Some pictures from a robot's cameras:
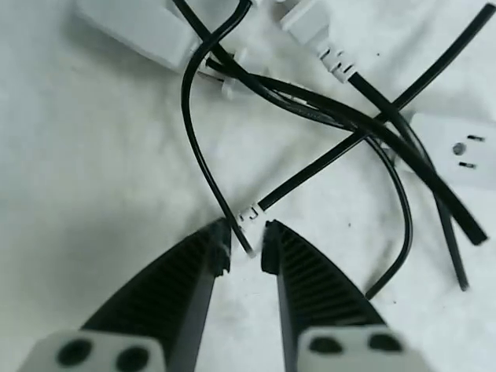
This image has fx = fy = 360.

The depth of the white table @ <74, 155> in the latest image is 187 millimeters.
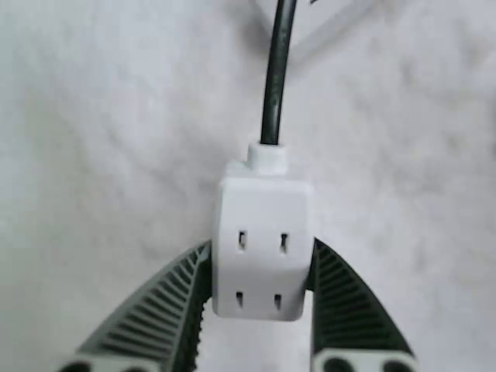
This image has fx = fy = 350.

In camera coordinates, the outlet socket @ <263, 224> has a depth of 99 millimeters.
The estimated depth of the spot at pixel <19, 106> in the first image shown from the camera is 186 millimeters.
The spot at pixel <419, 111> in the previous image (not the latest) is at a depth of 173 millimeters.
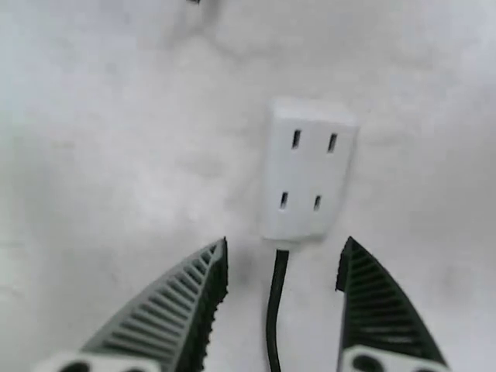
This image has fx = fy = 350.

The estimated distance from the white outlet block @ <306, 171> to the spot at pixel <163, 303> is 65 millimeters.
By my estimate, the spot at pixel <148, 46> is 105 millimeters from the camera.
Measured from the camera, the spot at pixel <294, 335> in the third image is 168 millimeters away.
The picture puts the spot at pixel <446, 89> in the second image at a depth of 128 millimeters.
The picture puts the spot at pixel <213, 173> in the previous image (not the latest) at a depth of 148 millimeters.
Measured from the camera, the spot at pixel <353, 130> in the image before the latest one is 135 millimeters away.
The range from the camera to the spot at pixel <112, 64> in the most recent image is 107 millimeters.
